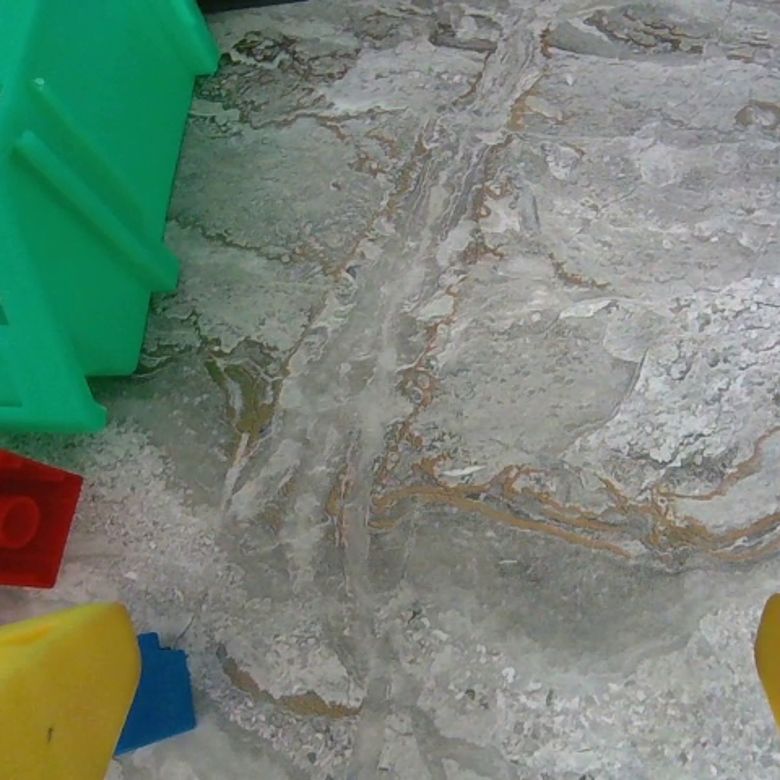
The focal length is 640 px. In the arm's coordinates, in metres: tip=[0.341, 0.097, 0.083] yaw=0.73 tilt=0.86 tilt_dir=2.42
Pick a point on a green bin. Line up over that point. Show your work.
Green bin: at (54, 101)
Going straight down, the gripper lands at: (487, 643)
Offset right in the image ≈ -0.083 m
Offset up in the image ≈ 0.111 m
Image right, in the arm's axes = (cos(yaw), sin(yaw)) = (cos(0.73), sin(0.73)) = (0.745, 0.667)
Image up, in the arm's axes = (-sin(yaw), cos(yaw)) = (-0.667, 0.745)
Move = offset right × image right + offset up × image up = -0.083 × (0.745, 0.667) + 0.111 × (-0.667, 0.745) = (-0.136, 0.027) m
New position = tip + move = (0.341, 0.097) + (-0.136, 0.027) = (0.205, 0.124) m
Distance to move = √((-0.136)² + 0.027²) = 0.139 m
Lined up before the move (within 0.02 m)? 0.139 ≥ 0.02, so no
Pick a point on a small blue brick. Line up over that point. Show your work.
Small blue brick: at (163, 714)
Going straight down, the gripper lands at: (487, 643)
Offset right in the image ≈ -0.074 m
Offset up in the image ≈ -0.013 m
Image right, in the arm's axes = (cos(yaw), sin(yaw)) = (cos(0.73), sin(0.73)) = (0.745, 0.667)
Image up, in the arm's axes = (-sin(yaw), cos(yaw)) = (-0.667, 0.745)
Move = offset right × image right + offset up × image up = -0.074 × (0.745, 0.667) + (-0.013) × (-0.667, 0.745) = (-0.046, -0.059) m
New position = tip + move = (0.341, 0.097) + (-0.046, -0.059) = (0.295, 0.038) m
Distance to move = √((-0.046)² + (-0.059)²) = 0.075 m
Lined up before the move (within 0.02 m)? 0.075 ≥ 0.02, so no
